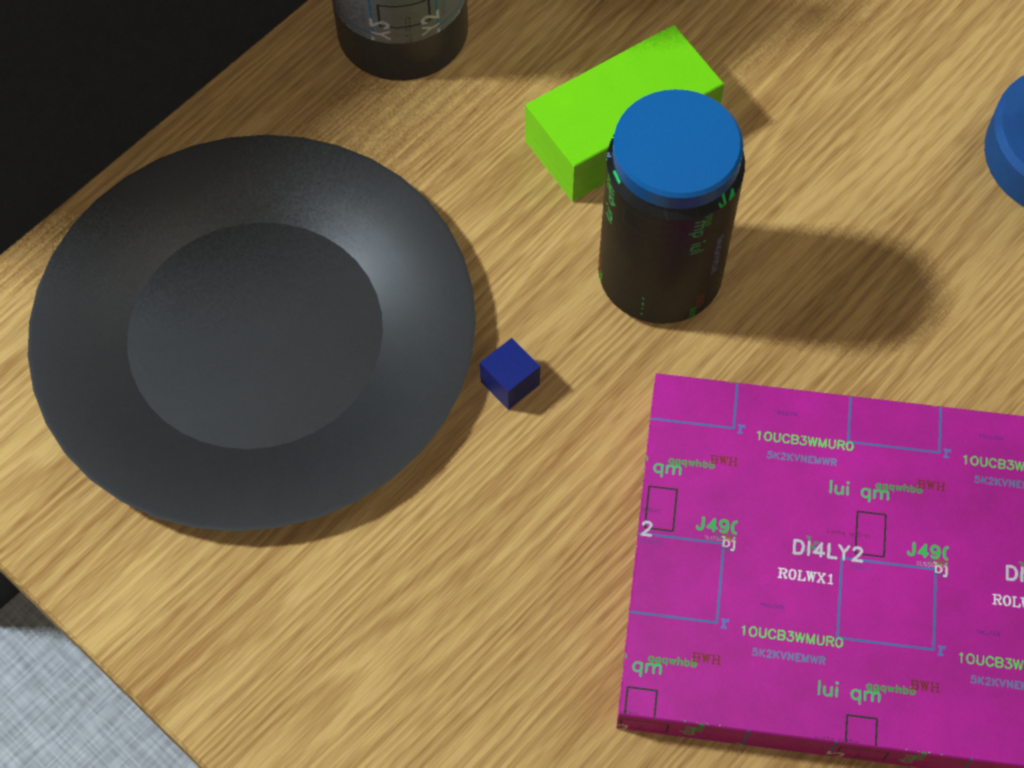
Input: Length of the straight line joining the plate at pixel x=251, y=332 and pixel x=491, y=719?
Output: 28.0 cm
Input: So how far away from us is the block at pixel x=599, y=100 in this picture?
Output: 109.4 cm
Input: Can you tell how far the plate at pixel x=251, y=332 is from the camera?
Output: 106.7 cm
